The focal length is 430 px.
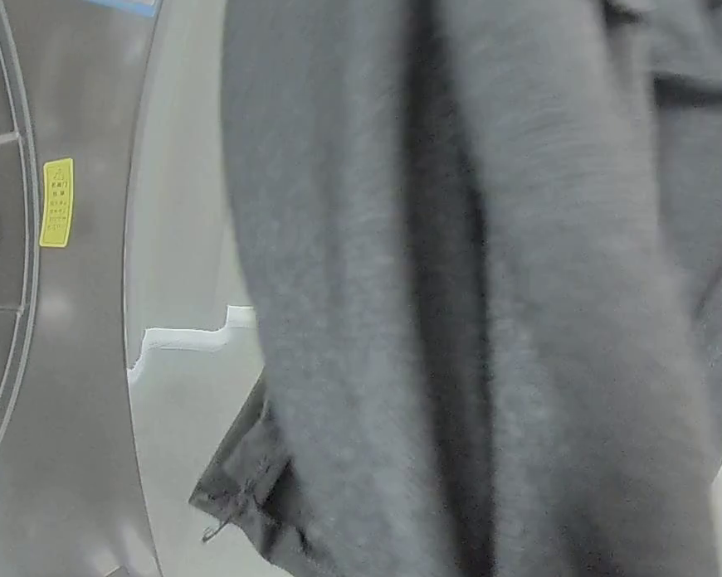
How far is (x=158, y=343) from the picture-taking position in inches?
38.17

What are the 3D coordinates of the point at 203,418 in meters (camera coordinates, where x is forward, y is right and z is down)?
(0.797, -0.292, 0.235)

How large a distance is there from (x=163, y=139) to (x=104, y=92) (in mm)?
598

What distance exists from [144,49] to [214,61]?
0.610m

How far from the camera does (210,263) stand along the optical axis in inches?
37.89

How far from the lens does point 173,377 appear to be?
0.884m

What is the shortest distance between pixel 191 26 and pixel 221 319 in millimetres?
621

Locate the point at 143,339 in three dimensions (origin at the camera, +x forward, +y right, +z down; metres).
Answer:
(0.932, -0.470, 0.113)

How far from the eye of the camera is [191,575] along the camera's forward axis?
51.3 centimetres

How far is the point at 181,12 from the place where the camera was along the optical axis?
0.633m

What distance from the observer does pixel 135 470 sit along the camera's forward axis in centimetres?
38.6

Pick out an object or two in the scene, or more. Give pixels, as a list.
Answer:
- cloth [497, 268]

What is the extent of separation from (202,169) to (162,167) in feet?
0.272

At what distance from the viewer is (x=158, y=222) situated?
0.872 meters

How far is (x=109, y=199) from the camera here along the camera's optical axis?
0.931 ft

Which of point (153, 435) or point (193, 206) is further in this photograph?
point (193, 206)
